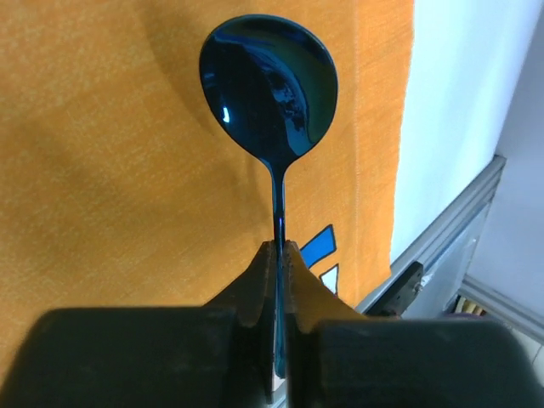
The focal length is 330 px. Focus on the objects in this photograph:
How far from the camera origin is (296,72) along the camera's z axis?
0.341 feet

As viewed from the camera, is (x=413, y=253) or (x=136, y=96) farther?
(x=413, y=253)

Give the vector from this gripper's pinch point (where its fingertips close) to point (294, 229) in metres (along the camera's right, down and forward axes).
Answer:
(0.009, -0.006, 0.035)

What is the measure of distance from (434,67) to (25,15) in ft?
0.72

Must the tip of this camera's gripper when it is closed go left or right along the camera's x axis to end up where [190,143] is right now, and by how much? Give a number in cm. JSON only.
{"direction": "left", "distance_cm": 3.1}

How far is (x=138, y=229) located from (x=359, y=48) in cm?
12.5

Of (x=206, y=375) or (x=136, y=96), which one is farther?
(x=136, y=96)

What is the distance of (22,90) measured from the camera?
0.08 meters

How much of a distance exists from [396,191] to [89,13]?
233 millimetres

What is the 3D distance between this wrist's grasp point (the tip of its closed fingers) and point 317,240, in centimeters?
6.4

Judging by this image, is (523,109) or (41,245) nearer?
(41,245)

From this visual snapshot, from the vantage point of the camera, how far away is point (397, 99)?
19.6 cm

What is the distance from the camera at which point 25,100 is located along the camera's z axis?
3.16 inches

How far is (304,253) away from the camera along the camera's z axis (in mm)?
206

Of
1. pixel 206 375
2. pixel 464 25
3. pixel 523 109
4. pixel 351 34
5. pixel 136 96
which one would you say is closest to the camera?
pixel 206 375

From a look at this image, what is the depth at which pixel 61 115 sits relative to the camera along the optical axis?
0.284 feet

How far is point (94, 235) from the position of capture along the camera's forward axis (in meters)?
0.11

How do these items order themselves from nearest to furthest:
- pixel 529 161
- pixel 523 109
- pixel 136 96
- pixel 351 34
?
pixel 136 96, pixel 351 34, pixel 523 109, pixel 529 161

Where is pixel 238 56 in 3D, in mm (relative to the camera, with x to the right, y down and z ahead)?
(-11, -44, 99)

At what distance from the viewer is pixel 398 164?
23.7 centimetres

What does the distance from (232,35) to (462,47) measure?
205 mm

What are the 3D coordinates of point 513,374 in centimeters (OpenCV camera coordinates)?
(2.1, 1.5, 2.9)

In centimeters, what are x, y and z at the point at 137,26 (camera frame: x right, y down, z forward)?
(-3.8, -4.8, 8.9)

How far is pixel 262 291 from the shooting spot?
87mm

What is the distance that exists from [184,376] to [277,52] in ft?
0.31

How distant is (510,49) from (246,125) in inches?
12.12

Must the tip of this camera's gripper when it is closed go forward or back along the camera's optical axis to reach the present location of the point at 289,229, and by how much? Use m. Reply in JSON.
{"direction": "forward", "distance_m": 0.032}
